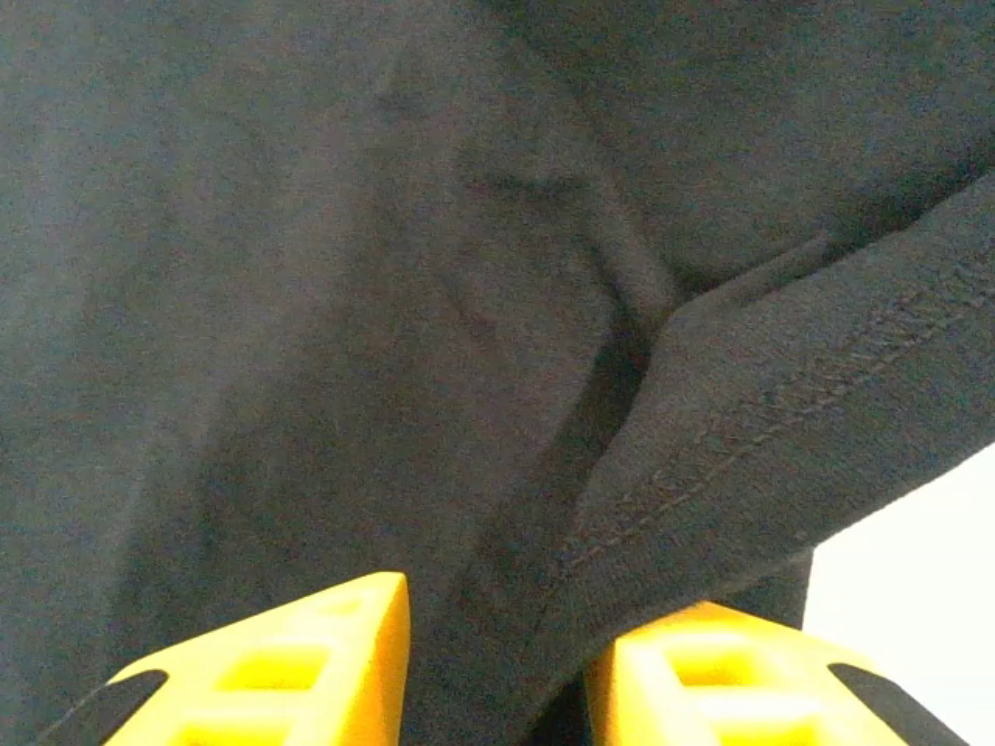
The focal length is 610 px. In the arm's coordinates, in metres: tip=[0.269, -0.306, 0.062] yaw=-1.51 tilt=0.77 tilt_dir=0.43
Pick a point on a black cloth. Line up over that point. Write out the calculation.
Black cloth: pixel (554, 311)
Going straight down, the gripper lands at: (550, 587)
Error right in the picture ≈ 0.005 m
Error up in the picture ≈ 0.058 m
Picture right, in the arm's axes = (cos(yaw), sin(yaw)) = (cos(-1.51), sin(-1.51)) = (0.061, -0.998)
Picture up, in the arm's axes = (-sin(yaw), cos(yaw)) = (0.998, 0.061)
Move = error right · picture right + error up · picture up = 0.005 · (0.061, -0.998) + 0.058 · (0.998, 0.061) = (0.058, -0.001) m
Target = tip + move = (0.269, -0.306) + (0.058, -0.001) = (0.327, -0.307) m
Distance to move = √(0.058² + (-0.001)²) = 0.058 m
Lined up already (within 0.02 m)? 0.058 ≥ 0.02, so no
